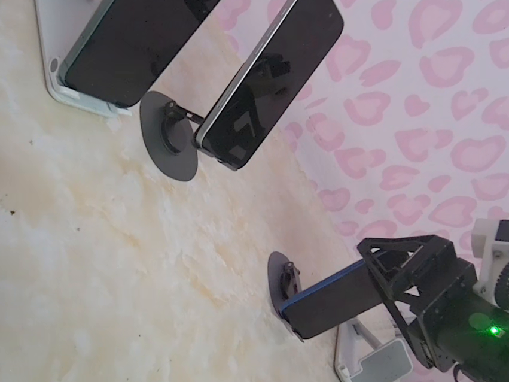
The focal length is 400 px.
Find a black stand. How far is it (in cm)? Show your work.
Pixel: (164, 120)
Opposite edges: (164, 173), (172, 100)
Span in the image = sqrt((172 - 164)^2 + (173 - 100)^2) = 73 px
Physical span ≈ 7.0 cm
Distance from the camera = focal length * physical span / span in the image = 400 * 7.0 / 73 = 38.4 cm
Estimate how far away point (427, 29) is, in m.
0.535
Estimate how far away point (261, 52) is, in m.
0.306
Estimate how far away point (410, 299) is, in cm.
36.1
